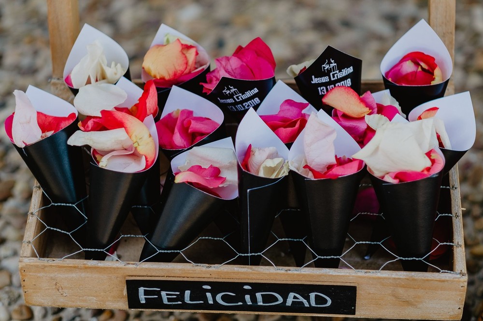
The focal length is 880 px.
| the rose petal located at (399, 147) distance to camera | 71.1 centimetres |
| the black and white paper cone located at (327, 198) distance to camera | 74.0 centimetres |
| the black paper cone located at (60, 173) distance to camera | 80.5 centimetres |
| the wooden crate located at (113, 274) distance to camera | 78.1 centimetres |
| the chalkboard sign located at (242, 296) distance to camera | 78.4 centimetres |
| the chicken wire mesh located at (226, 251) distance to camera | 86.0 centimetres |
